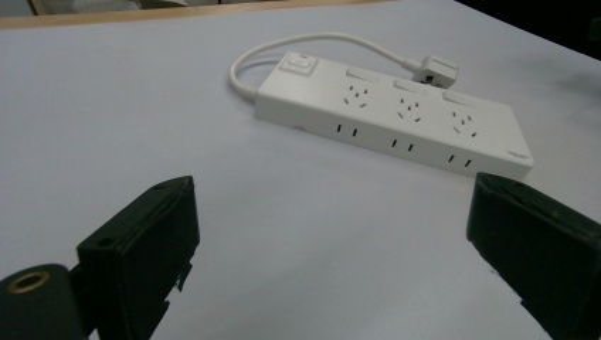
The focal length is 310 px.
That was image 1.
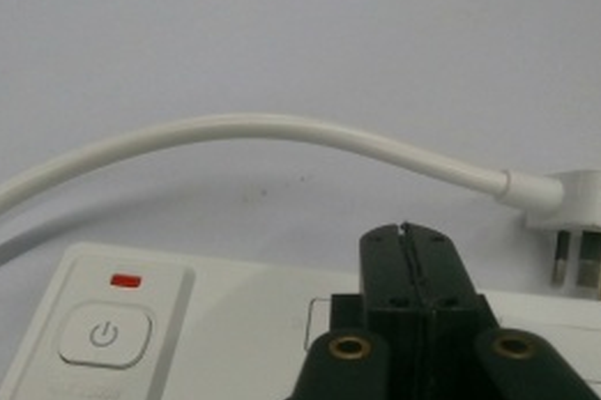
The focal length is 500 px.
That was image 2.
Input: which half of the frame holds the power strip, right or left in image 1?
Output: right
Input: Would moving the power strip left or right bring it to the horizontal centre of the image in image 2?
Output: right
